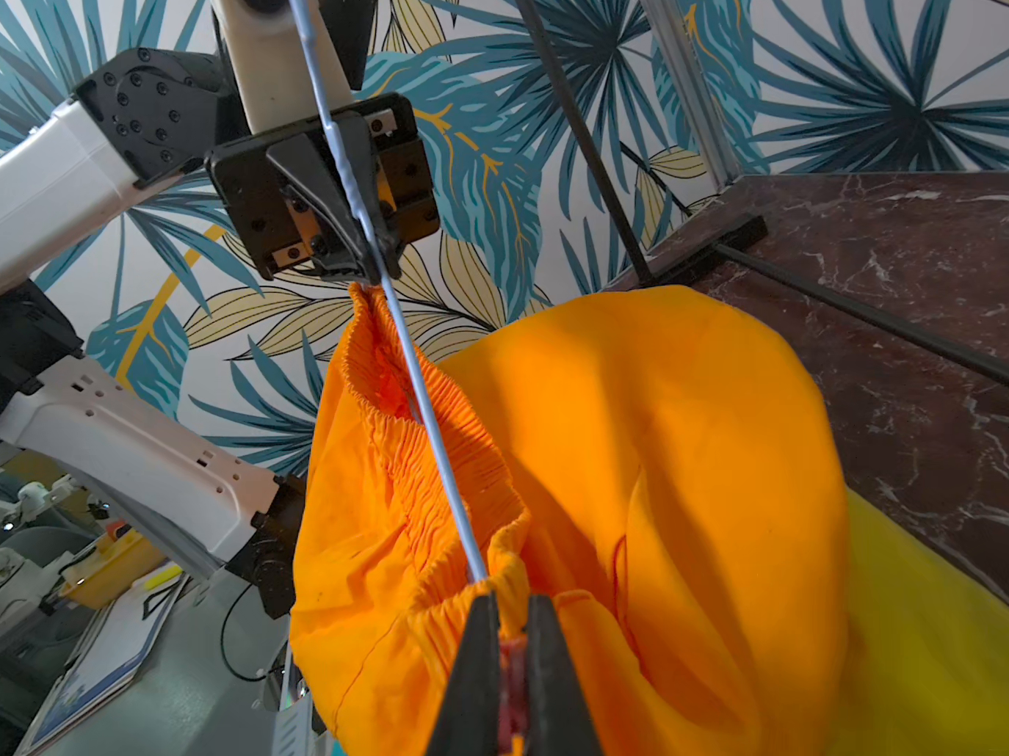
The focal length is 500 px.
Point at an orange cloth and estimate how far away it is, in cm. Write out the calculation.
Position in the image: (635, 427)
Opposite edges: (299, 537), (845, 537)
Size in the image = 845 - 299 = 546 px
Actual size: about 25.9 cm
Depth = focal length * actual size / size in the image = 500 * 25.9 / 546 = 23.7 cm
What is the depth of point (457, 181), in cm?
73.4
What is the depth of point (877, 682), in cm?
15.5
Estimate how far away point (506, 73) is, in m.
0.716
